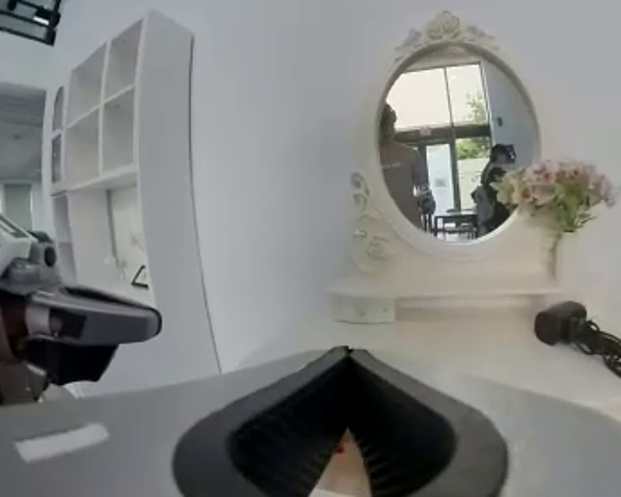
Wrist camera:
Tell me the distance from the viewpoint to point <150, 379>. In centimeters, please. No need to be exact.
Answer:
Point <150, 379> sits about 90 centimeters away.
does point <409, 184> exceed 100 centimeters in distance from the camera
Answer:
no
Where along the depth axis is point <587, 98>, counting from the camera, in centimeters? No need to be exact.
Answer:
That's 45 centimeters.
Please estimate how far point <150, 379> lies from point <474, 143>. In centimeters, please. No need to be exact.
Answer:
Around 131 centimeters, point to point.
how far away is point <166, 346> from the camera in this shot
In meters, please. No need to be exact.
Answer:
About 0.97 meters.
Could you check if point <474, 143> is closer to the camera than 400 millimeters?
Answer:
no
